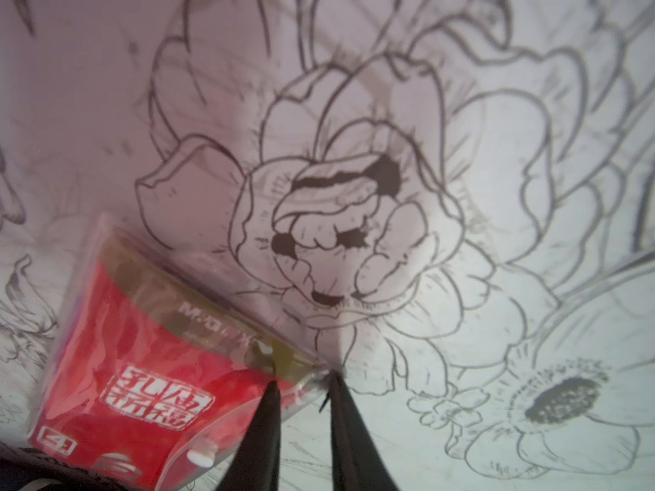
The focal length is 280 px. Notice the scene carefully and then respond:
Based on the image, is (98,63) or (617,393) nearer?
(98,63)

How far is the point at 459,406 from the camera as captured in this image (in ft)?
0.314

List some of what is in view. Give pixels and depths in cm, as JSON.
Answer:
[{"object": "slick-looking red packet", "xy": [139, 361], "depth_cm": 9.0}]

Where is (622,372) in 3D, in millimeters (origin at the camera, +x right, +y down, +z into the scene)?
(76, 31, 80)

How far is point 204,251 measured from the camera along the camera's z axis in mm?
73

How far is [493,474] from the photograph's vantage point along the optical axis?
11.5 centimetres

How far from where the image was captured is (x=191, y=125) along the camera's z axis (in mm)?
56

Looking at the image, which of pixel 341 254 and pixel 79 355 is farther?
pixel 79 355

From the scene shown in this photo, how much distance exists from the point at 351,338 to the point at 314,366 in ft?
0.061

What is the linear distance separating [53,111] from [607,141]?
0.366 ft

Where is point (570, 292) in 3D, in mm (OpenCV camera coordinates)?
(55, 10, 69)

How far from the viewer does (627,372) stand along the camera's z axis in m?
0.080

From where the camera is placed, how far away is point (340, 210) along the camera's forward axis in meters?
0.063

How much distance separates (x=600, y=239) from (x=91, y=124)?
0.366 feet

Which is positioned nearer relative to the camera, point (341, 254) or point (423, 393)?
point (341, 254)

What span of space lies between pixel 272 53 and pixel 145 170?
40 mm

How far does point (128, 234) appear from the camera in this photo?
0.073 meters

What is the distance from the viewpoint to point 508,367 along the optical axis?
8.4 centimetres
